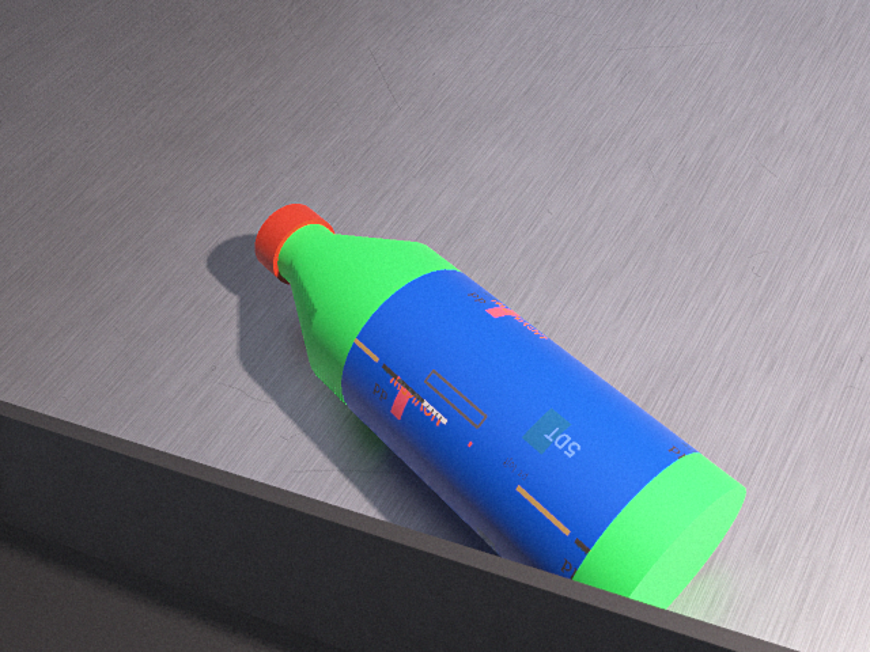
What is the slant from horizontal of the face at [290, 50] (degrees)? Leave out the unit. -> 0
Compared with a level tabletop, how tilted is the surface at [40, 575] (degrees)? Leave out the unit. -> 0
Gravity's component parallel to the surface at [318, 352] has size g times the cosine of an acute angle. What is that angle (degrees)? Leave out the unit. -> 23
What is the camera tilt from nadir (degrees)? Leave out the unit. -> 37
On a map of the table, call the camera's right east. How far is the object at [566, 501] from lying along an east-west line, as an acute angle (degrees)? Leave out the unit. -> 48
